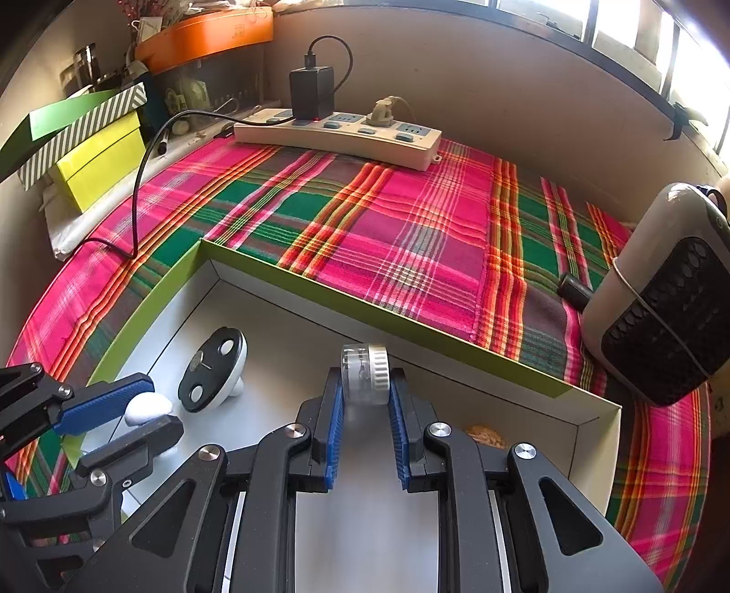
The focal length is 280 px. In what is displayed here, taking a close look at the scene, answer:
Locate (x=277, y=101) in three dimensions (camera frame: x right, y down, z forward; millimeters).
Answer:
(-164, -394, 416)

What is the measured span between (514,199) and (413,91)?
244mm

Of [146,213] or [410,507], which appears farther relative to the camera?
[146,213]

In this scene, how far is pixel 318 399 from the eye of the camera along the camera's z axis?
0.098m

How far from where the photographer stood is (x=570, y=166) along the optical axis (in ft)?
0.920

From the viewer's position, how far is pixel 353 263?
0.172 m

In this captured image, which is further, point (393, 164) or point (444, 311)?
point (393, 164)

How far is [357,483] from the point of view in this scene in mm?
103

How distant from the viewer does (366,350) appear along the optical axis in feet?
0.369

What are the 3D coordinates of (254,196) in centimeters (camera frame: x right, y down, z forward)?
(-9.3, -9.4, 21.6)

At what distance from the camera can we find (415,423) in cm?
8.1

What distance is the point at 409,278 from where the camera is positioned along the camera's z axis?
168 mm

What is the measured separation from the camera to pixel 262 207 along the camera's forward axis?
0.207 m

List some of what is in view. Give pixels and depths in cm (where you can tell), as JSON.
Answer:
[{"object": "black charger", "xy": [311, 93], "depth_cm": 23.9}, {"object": "walnut", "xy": [485, 436], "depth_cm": 11.3}, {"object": "white ribbed lid", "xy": [378, 373], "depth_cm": 10.5}, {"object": "grey heater", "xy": [662, 292]}]

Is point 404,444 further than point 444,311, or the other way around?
point 444,311

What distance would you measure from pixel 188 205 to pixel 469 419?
0.899 ft

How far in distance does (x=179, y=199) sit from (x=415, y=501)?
11.93 inches

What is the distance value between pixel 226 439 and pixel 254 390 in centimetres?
2.8
